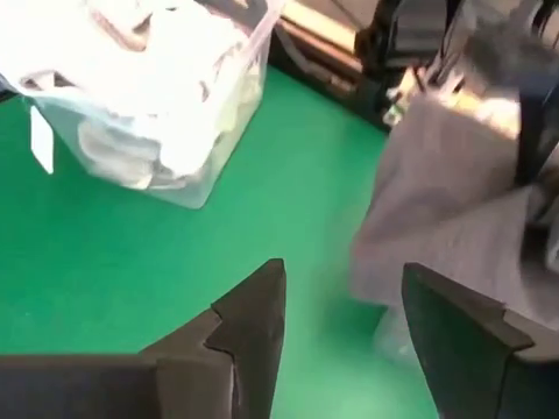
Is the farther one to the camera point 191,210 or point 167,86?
point 191,210

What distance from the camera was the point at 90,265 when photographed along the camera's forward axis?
0.396 metres

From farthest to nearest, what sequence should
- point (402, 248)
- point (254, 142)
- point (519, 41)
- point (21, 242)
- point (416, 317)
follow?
point (254, 142) → point (21, 242) → point (402, 248) → point (519, 41) → point (416, 317)

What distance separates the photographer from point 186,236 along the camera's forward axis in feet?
1.385

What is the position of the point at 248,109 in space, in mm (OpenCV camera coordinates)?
(-39, -131, 500)

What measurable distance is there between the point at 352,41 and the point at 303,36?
7.7 cm

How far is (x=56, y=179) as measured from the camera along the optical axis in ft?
1.475

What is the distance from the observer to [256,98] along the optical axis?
51.3 centimetres

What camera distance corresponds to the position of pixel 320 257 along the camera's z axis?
420 millimetres

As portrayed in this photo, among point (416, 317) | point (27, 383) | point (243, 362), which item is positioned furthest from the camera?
point (416, 317)

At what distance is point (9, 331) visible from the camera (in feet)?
1.171

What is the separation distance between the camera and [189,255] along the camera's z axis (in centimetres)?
41.0

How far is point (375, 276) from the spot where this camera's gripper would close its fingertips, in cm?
17.3

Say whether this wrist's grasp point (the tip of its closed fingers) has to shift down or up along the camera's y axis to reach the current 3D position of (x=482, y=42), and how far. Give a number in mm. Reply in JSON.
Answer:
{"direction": "up", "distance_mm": 114}

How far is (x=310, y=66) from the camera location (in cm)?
56.4

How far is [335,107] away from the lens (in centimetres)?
55.6

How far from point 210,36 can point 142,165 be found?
5.98 inches

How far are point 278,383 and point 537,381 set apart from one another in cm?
32.8

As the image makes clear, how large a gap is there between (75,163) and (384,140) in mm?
400

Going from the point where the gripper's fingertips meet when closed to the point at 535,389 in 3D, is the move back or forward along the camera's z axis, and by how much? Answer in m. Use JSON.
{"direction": "back", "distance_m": 0.058}

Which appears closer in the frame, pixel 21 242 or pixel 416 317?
pixel 416 317

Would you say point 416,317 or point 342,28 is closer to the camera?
point 416,317

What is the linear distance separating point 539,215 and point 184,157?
0.997ft

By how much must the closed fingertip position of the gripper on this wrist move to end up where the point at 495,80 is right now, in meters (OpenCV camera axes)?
(0.096, -0.088, 0.083)

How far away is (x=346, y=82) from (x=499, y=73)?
372 millimetres

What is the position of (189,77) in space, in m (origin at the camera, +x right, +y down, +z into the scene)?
(-0.076, -0.113, 0.328)

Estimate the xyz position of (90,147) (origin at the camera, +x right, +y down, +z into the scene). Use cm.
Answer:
(-19.8, -6.6, 41.0)
